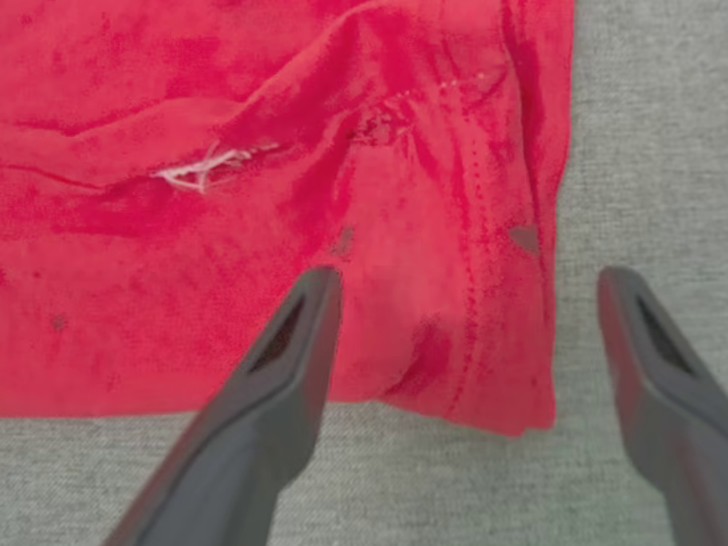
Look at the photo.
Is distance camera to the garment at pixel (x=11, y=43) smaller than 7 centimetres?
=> no
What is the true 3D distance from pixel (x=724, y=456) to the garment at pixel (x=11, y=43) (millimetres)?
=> around 185 millimetres
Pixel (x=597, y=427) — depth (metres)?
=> around 0.141 metres
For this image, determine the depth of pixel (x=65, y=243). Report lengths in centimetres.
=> around 15.6 centimetres
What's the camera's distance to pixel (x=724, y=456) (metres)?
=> around 0.070 metres
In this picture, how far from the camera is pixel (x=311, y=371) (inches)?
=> around 3.6 inches
